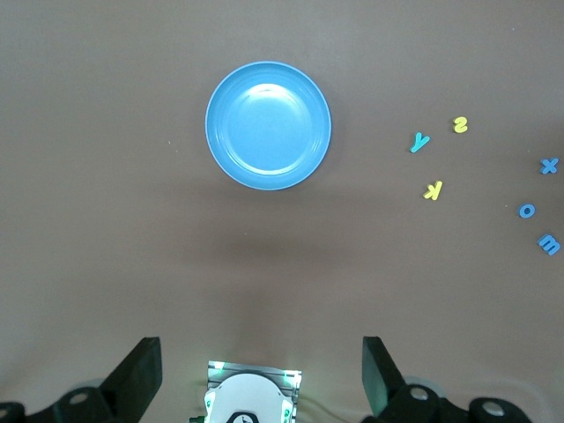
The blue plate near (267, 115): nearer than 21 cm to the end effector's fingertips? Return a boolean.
False

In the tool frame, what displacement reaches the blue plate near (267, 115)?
Left: 1.8 cm / up: 18.8 cm / forward: 39.7 cm

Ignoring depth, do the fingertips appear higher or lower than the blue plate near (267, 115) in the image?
Lower

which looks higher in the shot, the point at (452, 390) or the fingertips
The fingertips

